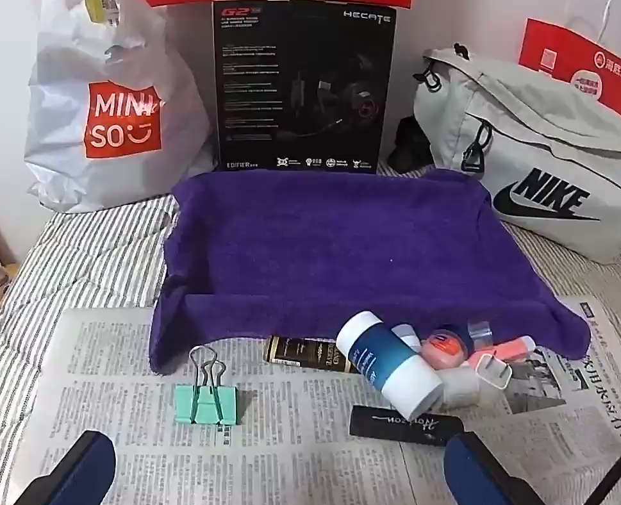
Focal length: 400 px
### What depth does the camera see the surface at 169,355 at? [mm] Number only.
268

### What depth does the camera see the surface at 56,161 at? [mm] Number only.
391

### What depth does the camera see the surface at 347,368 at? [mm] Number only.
276

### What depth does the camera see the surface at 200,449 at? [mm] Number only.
220

